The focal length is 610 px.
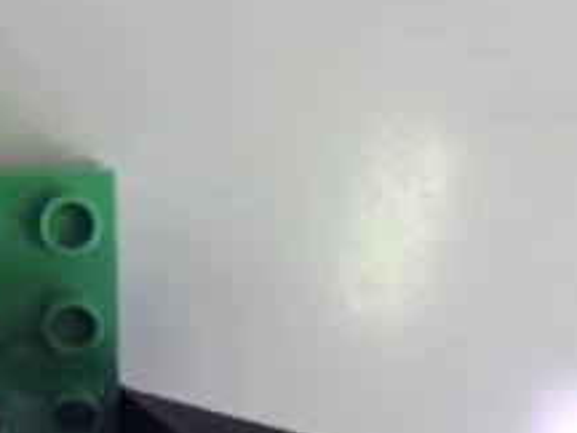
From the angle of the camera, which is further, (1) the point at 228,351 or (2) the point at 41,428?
(1) the point at 228,351

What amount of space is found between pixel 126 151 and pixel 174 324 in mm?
35

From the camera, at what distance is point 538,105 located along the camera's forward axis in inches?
5.83

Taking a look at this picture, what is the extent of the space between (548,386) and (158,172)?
130mm

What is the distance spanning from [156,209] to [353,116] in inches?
1.81

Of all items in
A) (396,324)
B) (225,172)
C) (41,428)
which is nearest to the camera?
(41,428)

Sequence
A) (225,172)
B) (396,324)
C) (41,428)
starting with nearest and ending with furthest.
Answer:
(41,428), (225,172), (396,324)

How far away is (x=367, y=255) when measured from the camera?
0.435 feet

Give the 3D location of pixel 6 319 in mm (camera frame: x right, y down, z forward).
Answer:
(-44, 17, 89)

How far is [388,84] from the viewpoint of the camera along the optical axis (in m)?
0.130

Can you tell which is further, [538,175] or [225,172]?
[538,175]

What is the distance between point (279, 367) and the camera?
129 millimetres

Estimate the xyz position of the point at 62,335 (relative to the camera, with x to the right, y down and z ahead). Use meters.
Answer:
(-0.036, 0.019, 0.092)

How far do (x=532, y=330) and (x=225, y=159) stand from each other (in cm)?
10.0

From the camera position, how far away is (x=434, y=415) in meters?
0.148

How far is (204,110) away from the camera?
0.115 meters

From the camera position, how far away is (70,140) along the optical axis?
10.6 cm

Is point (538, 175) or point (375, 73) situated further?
point (538, 175)

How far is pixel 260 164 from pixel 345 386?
54 mm

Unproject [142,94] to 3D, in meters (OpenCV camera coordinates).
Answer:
(-0.026, -0.023, 0.110)

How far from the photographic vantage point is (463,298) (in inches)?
5.72

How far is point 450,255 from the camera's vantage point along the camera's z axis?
142 mm

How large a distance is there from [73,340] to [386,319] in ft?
0.238
